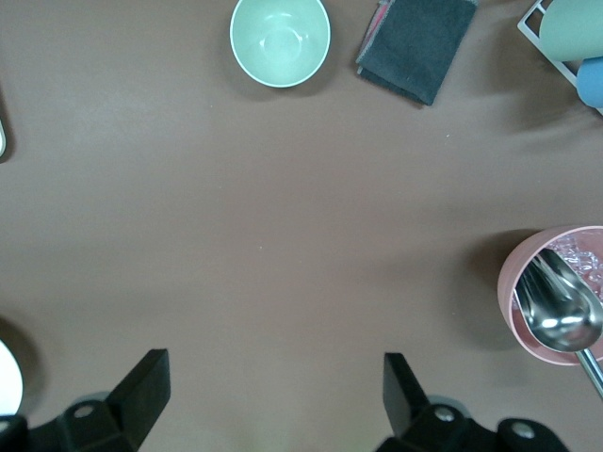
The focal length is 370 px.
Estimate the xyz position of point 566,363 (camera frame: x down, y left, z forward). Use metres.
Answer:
(0.187, -0.363, 0.499)

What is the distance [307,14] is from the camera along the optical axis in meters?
0.442

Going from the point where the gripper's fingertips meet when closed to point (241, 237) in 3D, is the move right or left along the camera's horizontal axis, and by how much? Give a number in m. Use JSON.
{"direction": "left", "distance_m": 0.081}

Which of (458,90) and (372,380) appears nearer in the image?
(458,90)

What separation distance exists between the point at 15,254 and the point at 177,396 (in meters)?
0.333

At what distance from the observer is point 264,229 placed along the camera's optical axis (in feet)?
1.756

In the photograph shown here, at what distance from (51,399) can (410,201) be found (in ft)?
2.168

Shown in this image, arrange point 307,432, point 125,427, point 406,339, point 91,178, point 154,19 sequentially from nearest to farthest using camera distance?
point 125,427 → point 154,19 → point 91,178 → point 406,339 → point 307,432

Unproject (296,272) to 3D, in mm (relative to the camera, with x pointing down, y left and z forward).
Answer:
(68, 11, 551)

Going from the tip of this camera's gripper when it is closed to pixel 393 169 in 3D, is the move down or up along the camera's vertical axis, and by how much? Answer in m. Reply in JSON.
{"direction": "up", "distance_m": 0.141}

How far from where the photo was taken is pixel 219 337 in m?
0.575

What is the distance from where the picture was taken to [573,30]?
0.409 m

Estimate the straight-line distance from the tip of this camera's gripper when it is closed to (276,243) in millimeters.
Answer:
379

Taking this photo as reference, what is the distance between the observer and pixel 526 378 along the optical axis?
596 millimetres

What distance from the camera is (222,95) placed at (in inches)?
19.37

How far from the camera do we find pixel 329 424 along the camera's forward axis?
2.015 ft

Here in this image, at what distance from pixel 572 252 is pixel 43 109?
76.8 cm

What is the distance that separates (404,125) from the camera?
0.503m

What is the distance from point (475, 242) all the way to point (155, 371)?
0.513m

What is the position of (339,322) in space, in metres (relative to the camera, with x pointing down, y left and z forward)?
(0.149, -0.056, 0.571)

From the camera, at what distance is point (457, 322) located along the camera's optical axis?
572 mm

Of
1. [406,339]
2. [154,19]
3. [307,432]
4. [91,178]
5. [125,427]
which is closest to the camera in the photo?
[125,427]

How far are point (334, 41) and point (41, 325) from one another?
2.001ft

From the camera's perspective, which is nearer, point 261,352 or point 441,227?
point 441,227

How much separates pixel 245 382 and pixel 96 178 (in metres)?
0.389

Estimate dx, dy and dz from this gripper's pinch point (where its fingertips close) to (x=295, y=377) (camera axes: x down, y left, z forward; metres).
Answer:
(0.184, 0.003, 0.429)

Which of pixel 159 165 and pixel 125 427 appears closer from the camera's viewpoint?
pixel 125 427
